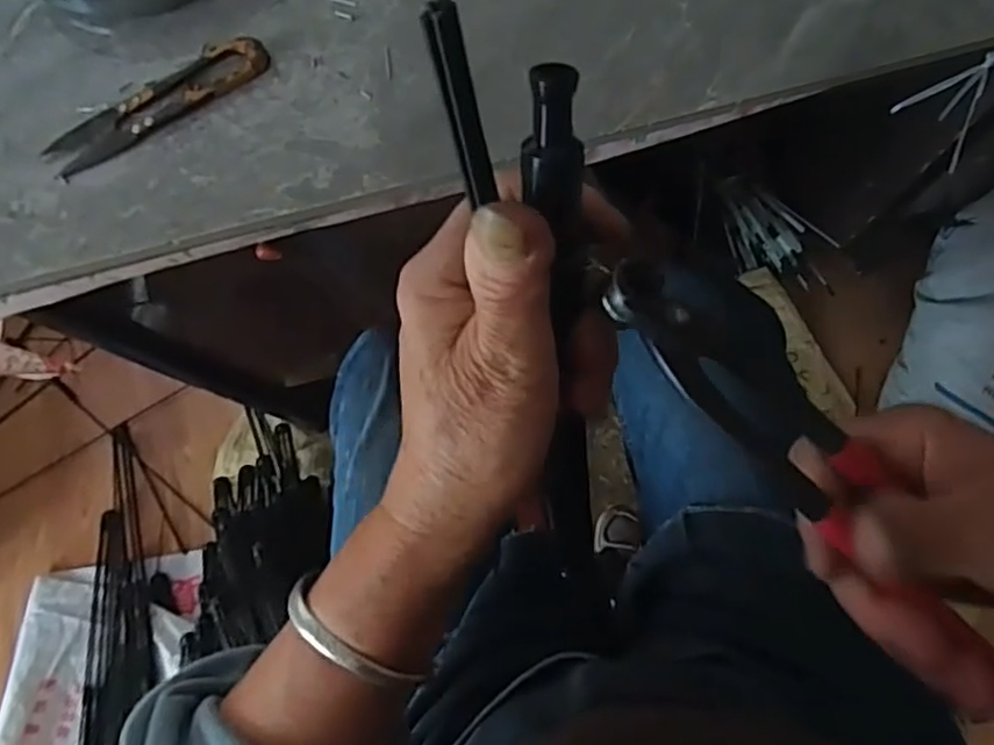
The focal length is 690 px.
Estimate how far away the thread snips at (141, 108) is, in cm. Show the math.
Opposite edges: (51, 155), (260, 41)
Actual size ≈ 12.5 cm
Size in pixels = √((260 − 51)² + (155 − 41)²) = 238 px
Depth = focal length × actual size / size in pixels = 690 × 12.5 / 238 = 36.2 cm
